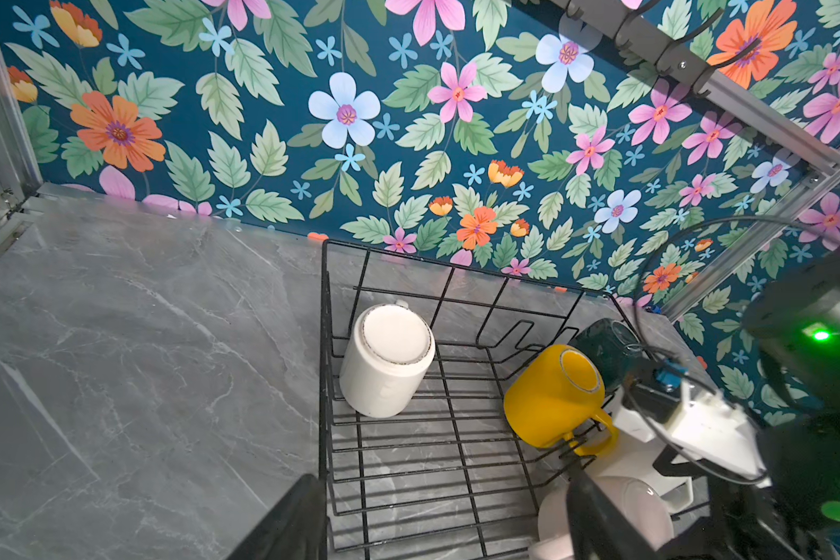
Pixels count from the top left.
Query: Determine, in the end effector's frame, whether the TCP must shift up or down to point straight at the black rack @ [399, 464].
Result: The gripper should go down.
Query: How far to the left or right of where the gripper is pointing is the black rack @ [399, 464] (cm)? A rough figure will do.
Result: Looks like 5 cm to the left.
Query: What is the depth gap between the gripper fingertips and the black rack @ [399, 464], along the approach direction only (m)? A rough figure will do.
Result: 0.19 m more.
